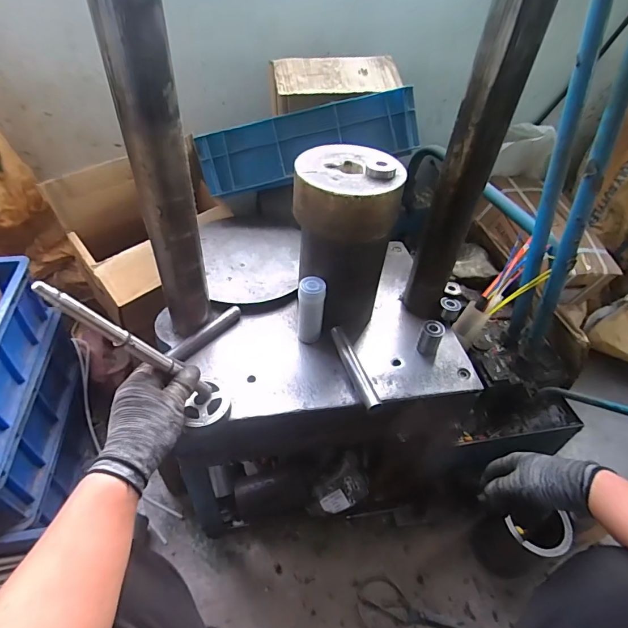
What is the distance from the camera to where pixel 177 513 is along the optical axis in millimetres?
877

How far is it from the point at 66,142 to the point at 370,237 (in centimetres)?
92.8

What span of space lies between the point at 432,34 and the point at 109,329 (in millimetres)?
989

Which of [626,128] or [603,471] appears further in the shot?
[626,128]

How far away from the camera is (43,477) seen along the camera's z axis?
0.783 m

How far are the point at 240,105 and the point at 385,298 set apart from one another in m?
0.630

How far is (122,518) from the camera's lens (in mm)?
373

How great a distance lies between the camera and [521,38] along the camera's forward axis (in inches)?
16.63

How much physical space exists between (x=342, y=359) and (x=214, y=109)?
72.6 centimetres

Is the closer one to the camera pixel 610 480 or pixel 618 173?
pixel 610 480

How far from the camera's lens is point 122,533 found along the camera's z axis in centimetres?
37.0

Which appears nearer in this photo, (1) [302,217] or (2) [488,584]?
(1) [302,217]

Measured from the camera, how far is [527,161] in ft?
3.703

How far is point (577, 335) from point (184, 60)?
992mm

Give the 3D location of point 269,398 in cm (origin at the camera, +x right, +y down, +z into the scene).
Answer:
(-6.4, 12.1, 58.0)

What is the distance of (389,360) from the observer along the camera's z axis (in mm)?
645

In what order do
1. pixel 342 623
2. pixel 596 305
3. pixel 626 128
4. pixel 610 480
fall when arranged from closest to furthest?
pixel 610 480
pixel 342 623
pixel 626 128
pixel 596 305

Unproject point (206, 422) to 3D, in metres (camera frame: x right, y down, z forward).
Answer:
(-0.138, 0.138, 0.518)

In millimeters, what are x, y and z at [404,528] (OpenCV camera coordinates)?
(196, 463, 881)

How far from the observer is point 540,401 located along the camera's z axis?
0.718 metres

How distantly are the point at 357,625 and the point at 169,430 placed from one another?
2.035 ft

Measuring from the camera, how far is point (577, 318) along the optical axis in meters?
1.133

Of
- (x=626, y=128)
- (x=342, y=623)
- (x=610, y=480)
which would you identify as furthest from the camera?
(x=626, y=128)
